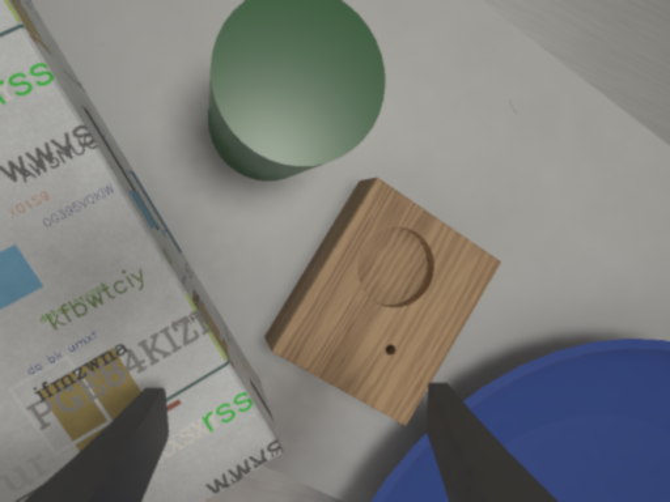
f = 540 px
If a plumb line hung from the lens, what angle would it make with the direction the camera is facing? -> 14°
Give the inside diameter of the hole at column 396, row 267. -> 3 cm
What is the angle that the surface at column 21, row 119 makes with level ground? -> 0°
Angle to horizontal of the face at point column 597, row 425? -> 0°
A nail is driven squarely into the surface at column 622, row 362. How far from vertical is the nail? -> 30°
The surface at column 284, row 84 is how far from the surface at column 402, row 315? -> 10 cm
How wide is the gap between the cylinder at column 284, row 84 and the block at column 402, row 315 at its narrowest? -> 2 cm
